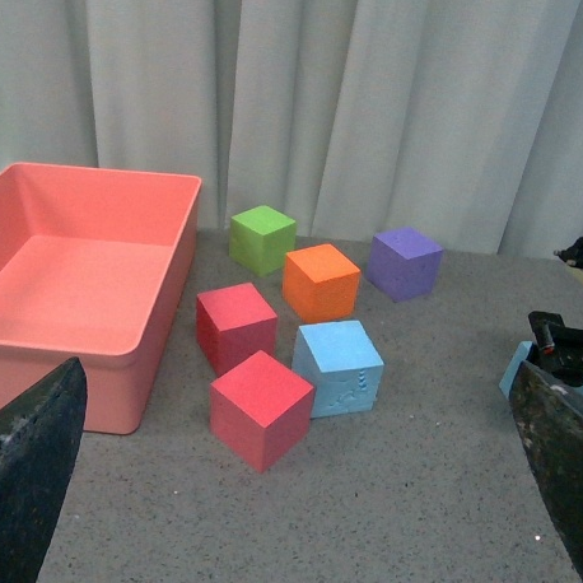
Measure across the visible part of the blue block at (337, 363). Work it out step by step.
Physical size: about 8.0 cm
Opposite edges: (332, 322), (344, 412)
Apparent size = sqrt((344 - 332)^2 + (412 - 322)^2) = 91 px
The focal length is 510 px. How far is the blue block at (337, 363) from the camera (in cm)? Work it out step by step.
Distance = focal length * physical size / apparent size = 510 * 8.0 / 91 = 44.8 cm
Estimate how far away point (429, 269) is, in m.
0.602
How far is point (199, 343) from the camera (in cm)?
52.0
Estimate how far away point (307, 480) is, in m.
0.399
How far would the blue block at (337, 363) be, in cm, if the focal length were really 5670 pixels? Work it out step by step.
Distance = focal length * physical size / apparent size = 5670 * 8.0 / 91 = 498.5 cm
